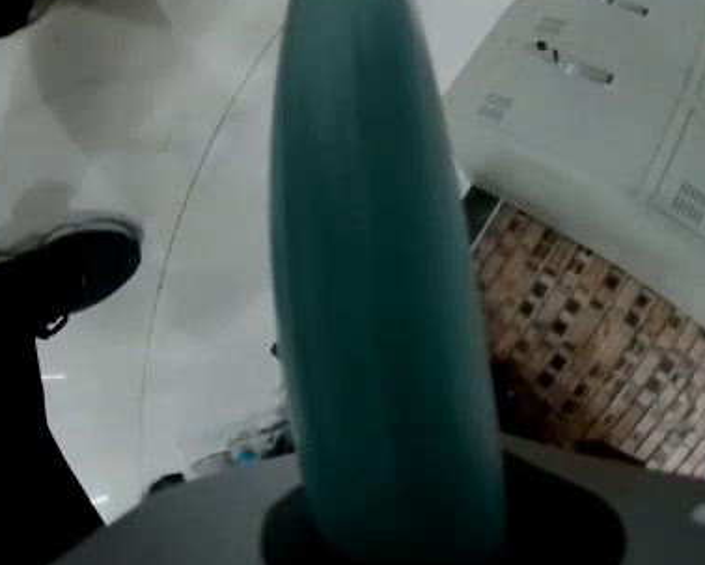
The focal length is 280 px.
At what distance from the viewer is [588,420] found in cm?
59.7

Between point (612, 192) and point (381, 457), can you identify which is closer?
point (381, 457)

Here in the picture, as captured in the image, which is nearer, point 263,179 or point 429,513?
point 429,513

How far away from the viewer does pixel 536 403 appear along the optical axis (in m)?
0.707

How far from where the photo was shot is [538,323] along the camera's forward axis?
2.396ft

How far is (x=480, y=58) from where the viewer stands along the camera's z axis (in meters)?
0.513

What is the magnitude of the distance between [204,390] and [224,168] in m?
0.485

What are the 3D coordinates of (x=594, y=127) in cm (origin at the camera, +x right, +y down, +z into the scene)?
(42.3, -30.4, 36.2)

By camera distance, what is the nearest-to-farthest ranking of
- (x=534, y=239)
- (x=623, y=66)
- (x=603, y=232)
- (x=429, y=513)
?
1. (x=429, y=513)
2. (x=623, y=66)
3. (x=603, y=232)
4. (x=534, y=239)

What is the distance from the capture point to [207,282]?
19.93 inches

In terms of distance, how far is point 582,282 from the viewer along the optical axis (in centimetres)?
65.2

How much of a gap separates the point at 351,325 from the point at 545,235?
90.5 cm

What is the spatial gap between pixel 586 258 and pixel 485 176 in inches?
15.65

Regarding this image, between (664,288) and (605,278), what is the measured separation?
180 millimetres

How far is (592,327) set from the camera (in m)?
0.623

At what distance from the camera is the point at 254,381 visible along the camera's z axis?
28.45 inches

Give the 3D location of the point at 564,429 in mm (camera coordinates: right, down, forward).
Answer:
(636, 467, 641)
